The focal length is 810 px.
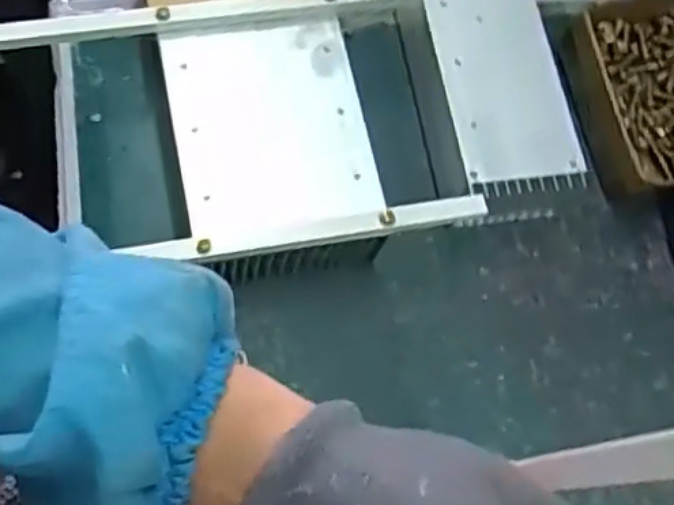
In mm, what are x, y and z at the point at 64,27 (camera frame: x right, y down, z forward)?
(-169, -139, 488)

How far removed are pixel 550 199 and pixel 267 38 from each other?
22.3cm

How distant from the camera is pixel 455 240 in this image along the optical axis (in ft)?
1.825

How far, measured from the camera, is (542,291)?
1.835ft

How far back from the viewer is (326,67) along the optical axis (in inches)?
20.56

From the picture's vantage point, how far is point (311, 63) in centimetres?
52.8

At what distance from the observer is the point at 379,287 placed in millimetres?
537

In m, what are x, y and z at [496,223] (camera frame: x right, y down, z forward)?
(0.108, -0.020, 0.564)

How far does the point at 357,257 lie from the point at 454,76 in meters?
0.133

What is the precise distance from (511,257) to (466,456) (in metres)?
0.306

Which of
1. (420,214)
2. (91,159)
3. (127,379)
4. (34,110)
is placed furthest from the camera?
(34,110)

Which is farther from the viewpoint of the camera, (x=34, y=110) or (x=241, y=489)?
(x=34, y=110)

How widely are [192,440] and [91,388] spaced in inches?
1.82

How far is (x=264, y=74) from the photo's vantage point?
514 mm

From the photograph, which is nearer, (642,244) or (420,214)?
(420,214)

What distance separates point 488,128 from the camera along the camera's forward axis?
0.526 meters

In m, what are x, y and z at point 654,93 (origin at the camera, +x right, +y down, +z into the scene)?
(0.230, -0.116, 0.614)

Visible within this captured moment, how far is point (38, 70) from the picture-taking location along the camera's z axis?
718mm

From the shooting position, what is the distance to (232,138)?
1.640 feet

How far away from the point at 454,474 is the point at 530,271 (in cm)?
31.9

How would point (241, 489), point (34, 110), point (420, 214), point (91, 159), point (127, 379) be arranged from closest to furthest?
point (127, 379) < point (241, 489) < point (420, 214) < point (91, 159) < point (34, 110)

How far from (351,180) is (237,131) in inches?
3.05

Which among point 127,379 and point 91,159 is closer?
point 127,379
